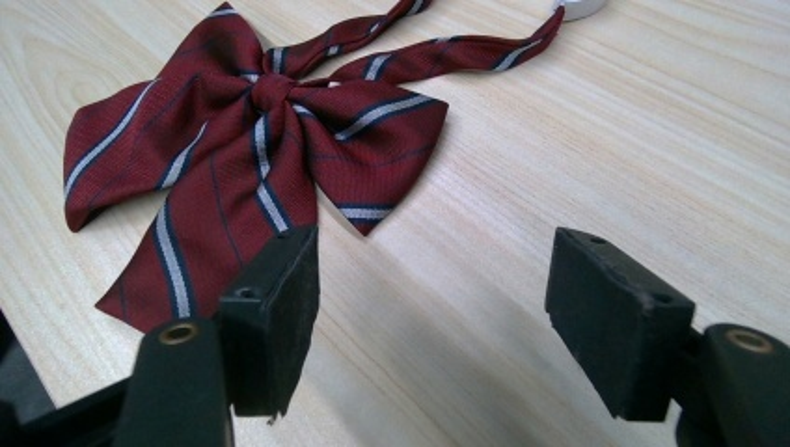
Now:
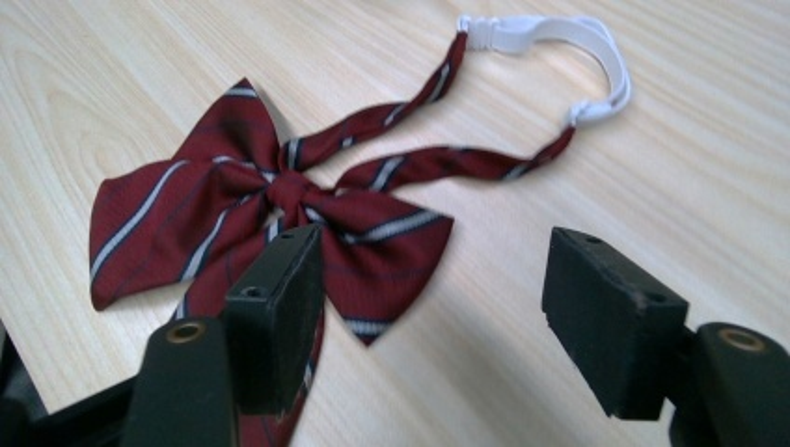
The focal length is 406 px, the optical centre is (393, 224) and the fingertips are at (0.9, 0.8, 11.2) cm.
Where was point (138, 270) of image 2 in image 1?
[115, 180]
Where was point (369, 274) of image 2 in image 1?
[363, 162]
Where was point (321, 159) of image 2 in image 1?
[306, 67]
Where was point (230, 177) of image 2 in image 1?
[212, 86]
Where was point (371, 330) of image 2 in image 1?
[367, 216]
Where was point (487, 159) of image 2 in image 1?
[478, 47]
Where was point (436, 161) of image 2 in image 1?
[426, 56]
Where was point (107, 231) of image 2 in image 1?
[82, 148]
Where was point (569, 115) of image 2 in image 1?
[557, 1]
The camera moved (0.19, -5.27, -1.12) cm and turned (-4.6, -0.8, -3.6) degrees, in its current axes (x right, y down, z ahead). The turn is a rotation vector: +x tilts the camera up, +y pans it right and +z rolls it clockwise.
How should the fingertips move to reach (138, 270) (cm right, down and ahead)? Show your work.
Match in image 1: (115, 180)
Lens distortion: small
With the camera's turn undone = (115, 180) rotated by (4.6, 0.8, 3.6) degrees = (124, 130)
Parallax in y = 130 - 270 = -140 px
Pixels from centre = 130 - 224 = -94 px
Depth = (focal length × move down - pixels from centre × move ahead) / parallax = (406 × (-5.27) - (-94) × (-1.12)) / (-140) = (-2139.62 - 105.28) / (-140) = -2244.9 / (-140) = 16.0 cm
Right of the camera = (x - centre x) × depth / focal length = (138 - 393) × 16.0 / 406 = -10.0 cm
Down from the camera = (y - centre y) × depth / focal length = (270 - 224) × 16.0 / 406 = 1.8 cm
From the fingertips = (right, down, depth) - fingertips = (-10.0, 1.8, 16.0) - (0.9, 0.8, 11.2) = (-10.9, 1.0, 4.8) cm
Between the fingers? no
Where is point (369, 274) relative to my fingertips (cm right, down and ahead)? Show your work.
Match in image 1: (363, 162)
Lens distortion: small
With the camera's turn undone = (363, 162) rotated by (4.6, 0.8, 3.6) degrees = (373, 127)
Parallax in y = 127 - 274 = -147 px
Pixels from centre = 127 - 224 = -97 px
Depth = (focal length × move down - pixels from centre × move ahead) / parallax = (406 × (-5.27) - (-97) × (-1.12)) / (-147) = (-2139.62 - 108.64) / (-147) = -2248.26 / (-147) = 15.3 cm
Right of the camera = (x - centre x) × depth / focal length = (369 - 393) × 15.3 / 406 = -0.9 cm
Down from the camera = (y - centre y) × depth / focal length = (274 - 224) × 15.3 / 406 = 1.9 cm
From the fingertips = (right, down, depth) - fingertips = (-0.9, 1.9, 15.3) - (0.9, 0.8, 11.2) = (-1.8, 1.1, 4.1) cm
Between the fingers? no
